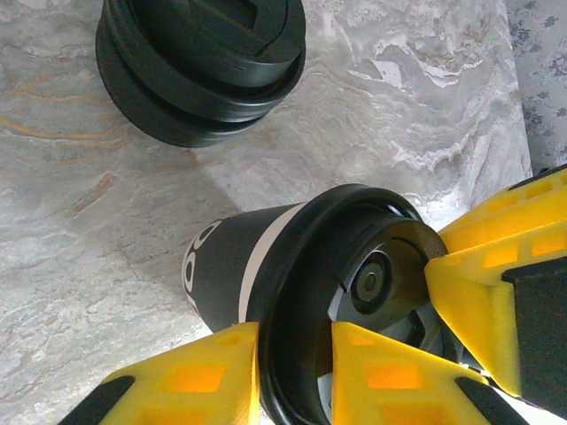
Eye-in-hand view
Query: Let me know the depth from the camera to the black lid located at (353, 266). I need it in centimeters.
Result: The black lid located at (353, 266) sits about 9.2 cm away.
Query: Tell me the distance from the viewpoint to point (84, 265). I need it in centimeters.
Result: About 16.7 cm.
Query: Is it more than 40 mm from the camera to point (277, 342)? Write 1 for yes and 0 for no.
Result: 1
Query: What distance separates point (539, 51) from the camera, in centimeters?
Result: Somewhere near 45.3 cm.
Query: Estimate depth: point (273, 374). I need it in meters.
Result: It's about 0.090 m away.
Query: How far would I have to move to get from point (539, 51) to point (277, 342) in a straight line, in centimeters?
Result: Best guess: 55.1 cm.
